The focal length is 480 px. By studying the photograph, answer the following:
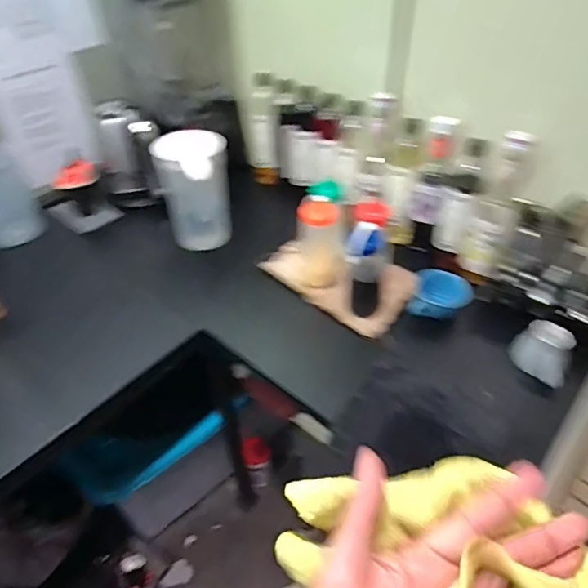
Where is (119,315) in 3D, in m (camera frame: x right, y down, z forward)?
(-0.378, 0.047, 1.035)

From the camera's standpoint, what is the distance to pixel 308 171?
1187mm

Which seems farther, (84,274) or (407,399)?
(84,274)

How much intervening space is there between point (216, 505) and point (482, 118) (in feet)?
4.53

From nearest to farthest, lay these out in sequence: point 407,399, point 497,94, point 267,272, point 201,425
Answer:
point 407,399, point 497,94, point 267,272, point 201,425

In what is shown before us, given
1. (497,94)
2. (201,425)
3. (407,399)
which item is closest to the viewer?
(407,399)

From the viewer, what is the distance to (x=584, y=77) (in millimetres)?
804

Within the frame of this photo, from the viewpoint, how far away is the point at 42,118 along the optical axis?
1.24 metres

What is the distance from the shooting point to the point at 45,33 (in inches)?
44.92

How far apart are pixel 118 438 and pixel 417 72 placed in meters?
0.98

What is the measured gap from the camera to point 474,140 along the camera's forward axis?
879 mm

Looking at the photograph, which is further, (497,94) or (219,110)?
(219,110)

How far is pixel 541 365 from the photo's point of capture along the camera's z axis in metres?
0.80

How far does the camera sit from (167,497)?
1500 millimetres

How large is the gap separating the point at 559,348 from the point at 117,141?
1081mm

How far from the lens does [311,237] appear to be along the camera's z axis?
1.05 metres

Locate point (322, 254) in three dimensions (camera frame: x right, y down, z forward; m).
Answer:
(0.063, -0.086, 1.042)

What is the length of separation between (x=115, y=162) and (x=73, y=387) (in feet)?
2.08

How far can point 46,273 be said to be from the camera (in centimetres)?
108.7

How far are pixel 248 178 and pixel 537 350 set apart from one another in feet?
2.83

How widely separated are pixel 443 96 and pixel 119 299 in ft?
2.61

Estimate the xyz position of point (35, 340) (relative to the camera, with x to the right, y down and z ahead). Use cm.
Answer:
(-51.7, 9.2, 95.6)

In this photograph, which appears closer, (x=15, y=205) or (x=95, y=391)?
(x=95, y=391)
